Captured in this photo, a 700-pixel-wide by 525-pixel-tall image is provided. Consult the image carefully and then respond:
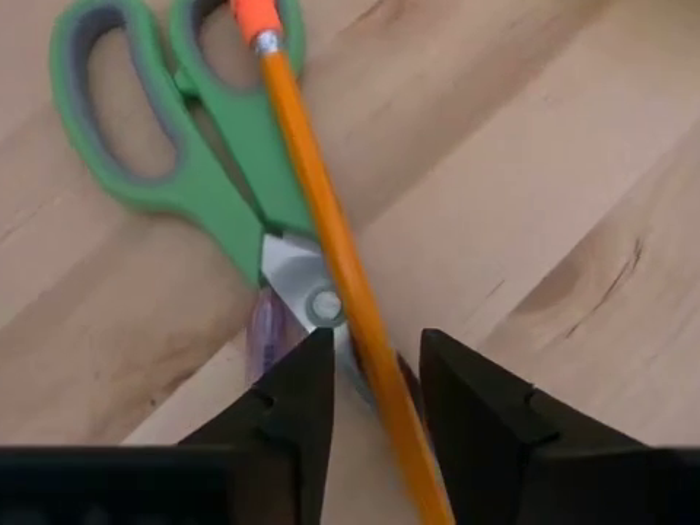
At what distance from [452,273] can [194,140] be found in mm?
84

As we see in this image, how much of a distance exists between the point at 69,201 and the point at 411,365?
0.392 feet

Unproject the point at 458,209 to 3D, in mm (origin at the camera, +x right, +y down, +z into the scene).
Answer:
(33, -16, 143)

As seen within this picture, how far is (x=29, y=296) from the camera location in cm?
14.2

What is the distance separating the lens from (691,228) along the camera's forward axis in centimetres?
13.9

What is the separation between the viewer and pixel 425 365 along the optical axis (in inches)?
3.97

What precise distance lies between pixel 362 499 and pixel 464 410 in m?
0.057

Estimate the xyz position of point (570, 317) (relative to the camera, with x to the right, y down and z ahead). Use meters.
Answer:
(0.064, 0.016, 0.137)

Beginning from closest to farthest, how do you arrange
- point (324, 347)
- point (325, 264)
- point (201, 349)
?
1. point (324, 347)
2. point (325, 264)
3. point (201, 349)

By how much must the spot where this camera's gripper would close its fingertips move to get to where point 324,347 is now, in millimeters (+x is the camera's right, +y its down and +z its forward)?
(-13, -2, -17)

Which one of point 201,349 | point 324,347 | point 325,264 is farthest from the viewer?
point 201,349

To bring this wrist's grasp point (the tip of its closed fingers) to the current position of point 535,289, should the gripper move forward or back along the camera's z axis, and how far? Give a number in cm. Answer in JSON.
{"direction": "forward", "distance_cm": 2.9}

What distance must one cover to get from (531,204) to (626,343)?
0.158 ft

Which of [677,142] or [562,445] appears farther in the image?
[677,142]

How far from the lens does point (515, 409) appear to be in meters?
0.067

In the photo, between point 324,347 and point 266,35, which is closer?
point 324,347

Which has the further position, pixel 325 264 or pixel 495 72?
pixel 495 72

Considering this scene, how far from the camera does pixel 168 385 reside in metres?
0.138

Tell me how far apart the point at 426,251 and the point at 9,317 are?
0.425 ft

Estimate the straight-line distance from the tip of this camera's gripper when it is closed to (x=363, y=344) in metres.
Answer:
0.005

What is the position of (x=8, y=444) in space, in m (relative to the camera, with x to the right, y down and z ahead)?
(-0.100, 0.053, 0.133)

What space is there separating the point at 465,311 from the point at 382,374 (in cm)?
3.9

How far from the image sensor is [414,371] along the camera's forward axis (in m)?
0.134

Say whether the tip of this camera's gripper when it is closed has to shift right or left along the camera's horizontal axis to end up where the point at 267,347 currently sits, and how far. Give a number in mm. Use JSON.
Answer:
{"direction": "left", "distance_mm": 29}

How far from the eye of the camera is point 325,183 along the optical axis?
120mm

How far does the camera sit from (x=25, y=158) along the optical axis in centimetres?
15.1

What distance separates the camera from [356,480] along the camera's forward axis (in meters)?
0.120
